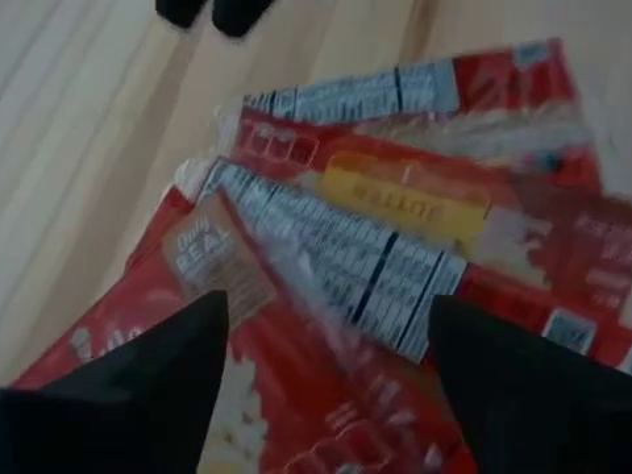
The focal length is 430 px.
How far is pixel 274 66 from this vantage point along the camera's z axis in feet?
0.899

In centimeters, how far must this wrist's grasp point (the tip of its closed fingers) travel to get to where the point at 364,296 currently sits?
6.1

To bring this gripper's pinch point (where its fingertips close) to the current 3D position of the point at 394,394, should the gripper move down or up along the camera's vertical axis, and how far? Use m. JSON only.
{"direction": "down", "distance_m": 0.037}

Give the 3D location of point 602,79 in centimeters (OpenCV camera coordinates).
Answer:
(15.5, -8.5, 23.7)

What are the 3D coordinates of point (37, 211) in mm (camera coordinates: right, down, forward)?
(-178, -17, 263)

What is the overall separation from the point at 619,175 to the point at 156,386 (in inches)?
9.30

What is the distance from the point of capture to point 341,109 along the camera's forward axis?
0.713 feet

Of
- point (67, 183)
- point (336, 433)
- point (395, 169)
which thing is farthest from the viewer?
point (67, 183)

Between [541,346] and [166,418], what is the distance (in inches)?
2.58

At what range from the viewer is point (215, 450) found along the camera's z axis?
0.154m

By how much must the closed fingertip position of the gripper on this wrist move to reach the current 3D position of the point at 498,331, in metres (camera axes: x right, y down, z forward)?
(0.030, -0.002, -0.027)

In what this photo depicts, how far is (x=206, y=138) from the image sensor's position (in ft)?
0.865

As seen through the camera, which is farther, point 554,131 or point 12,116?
point 12,116

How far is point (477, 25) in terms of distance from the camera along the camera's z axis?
10.41 inches

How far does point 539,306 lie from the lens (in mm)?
154

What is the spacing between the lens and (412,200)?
177 millimetres

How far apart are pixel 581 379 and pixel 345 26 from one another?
267mm

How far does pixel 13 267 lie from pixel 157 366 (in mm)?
244

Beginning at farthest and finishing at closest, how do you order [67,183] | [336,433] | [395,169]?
[67,183] > [395,169] > [336,433]

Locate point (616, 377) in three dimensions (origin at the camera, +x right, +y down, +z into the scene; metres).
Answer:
(0.046, 0.021, 0.066)

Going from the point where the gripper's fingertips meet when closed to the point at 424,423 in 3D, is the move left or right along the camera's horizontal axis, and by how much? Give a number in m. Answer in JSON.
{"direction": "right", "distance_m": 0.033}

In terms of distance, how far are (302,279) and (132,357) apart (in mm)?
106

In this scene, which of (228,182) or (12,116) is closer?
(228,182)

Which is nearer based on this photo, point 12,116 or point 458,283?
point 458,283

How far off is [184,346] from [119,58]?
0.303 meters

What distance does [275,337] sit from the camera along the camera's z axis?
0.161 m

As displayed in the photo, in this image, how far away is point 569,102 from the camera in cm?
20.8
